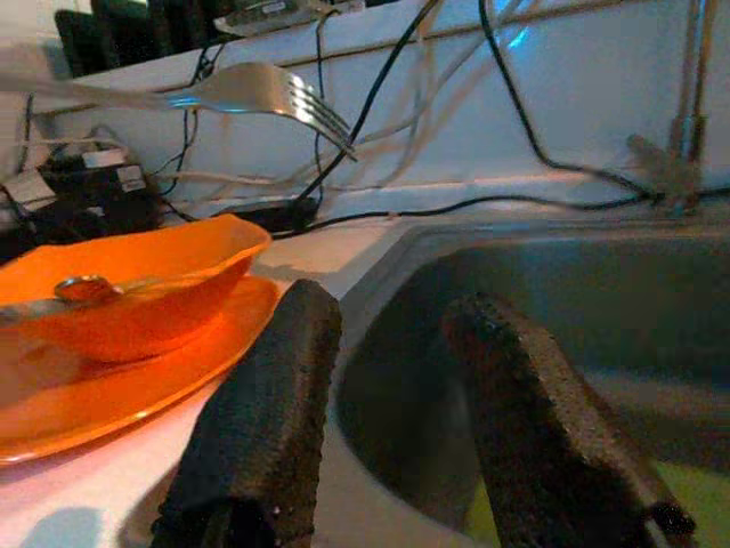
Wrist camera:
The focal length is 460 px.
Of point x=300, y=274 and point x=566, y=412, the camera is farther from point x=300, y=274.
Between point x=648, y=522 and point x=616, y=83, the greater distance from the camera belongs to point x=616, y=83.
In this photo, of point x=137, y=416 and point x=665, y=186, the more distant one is point x=665, y=186.
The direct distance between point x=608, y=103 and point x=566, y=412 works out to 0.47 meters.
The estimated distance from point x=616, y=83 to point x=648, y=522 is 0.48 meters.
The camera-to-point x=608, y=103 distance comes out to 0.44 meters.
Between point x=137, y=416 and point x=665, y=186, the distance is 0.46 meters.
